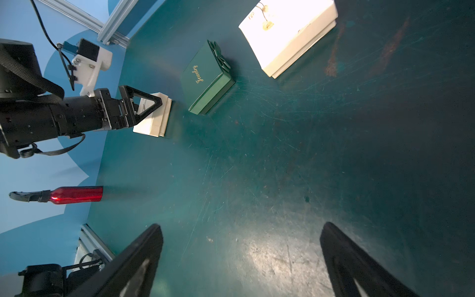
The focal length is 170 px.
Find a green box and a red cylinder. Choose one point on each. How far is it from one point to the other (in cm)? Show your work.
Green box: pixel (206, 81), depth: about 26.0 cm
Red cylinder: pixel (66, 195), depth: about 48.9 cm
Offset across the image: about 51.1 cm
Depth offset = 48.9 - 26.0 = 22.9 cm
Total distance = sqrt(offset across the image^2 + depth offset^2) = sqrt(51.1^2 + 22.9^2) = 56.0 cm
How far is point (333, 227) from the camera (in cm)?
8.9
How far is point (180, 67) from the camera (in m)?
0.392
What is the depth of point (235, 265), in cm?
20.7
